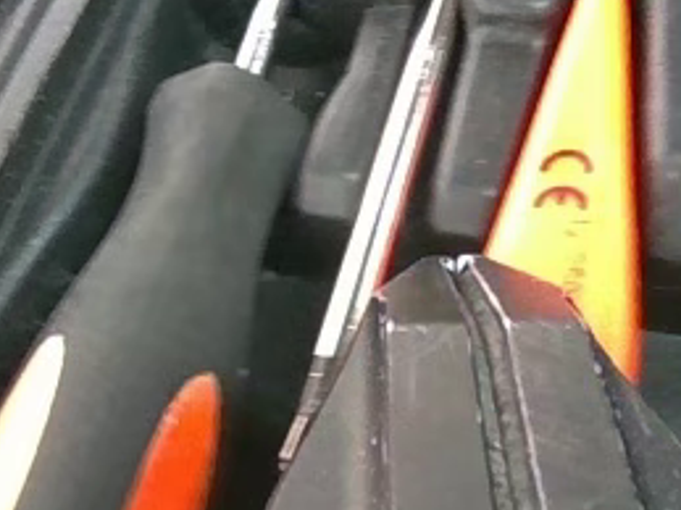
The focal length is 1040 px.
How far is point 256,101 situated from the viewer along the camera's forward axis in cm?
12.0

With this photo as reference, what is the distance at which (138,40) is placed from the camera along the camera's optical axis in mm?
128

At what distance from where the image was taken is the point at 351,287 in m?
0.111

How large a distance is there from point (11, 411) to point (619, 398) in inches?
2.30

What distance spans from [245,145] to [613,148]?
41mm

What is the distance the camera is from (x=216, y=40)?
14.0 centimetres

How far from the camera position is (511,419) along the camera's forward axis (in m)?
0.066

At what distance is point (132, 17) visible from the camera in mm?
130

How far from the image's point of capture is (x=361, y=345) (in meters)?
0.077

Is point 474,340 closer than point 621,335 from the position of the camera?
Yes

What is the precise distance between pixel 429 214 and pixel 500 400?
52 millimetres

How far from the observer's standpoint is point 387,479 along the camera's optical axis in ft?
0.205

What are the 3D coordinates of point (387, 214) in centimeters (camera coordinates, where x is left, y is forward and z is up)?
(-0.5, 11.4, 0.4)

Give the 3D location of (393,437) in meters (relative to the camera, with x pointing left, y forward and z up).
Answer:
(-0.003, 0.064, -0.011)

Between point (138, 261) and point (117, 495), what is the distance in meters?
0.025

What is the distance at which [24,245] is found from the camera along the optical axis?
11.3 cm

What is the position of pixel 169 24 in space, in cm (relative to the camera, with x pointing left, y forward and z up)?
(2.2, 13.3, 3.0)

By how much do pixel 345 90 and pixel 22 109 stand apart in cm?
3.7
